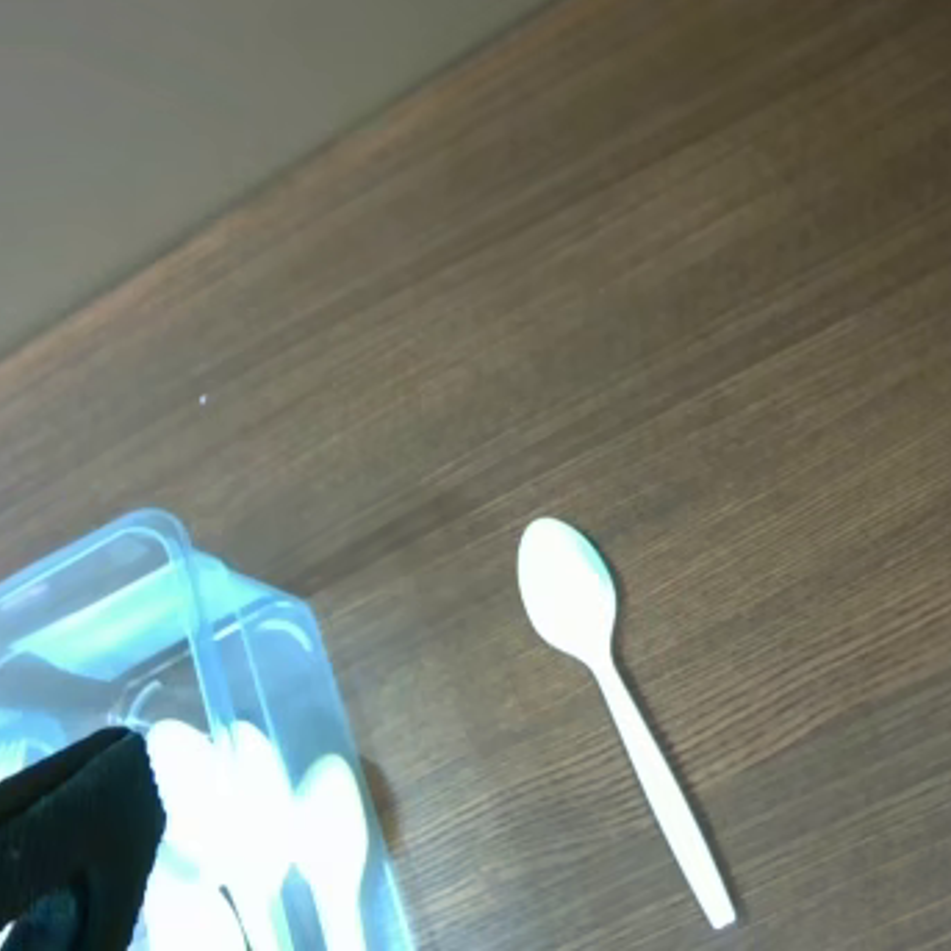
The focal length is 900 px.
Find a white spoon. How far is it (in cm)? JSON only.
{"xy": [331, 844], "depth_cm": 35.1}
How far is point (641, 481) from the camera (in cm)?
37.9
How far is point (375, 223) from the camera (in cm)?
47.1
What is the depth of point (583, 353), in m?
0.409
